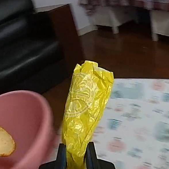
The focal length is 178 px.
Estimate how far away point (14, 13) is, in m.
1.338
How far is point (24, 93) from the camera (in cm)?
35.1
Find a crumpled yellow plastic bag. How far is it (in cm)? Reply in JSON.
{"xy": [85, 110], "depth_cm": 12.3}
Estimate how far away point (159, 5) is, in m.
1.192
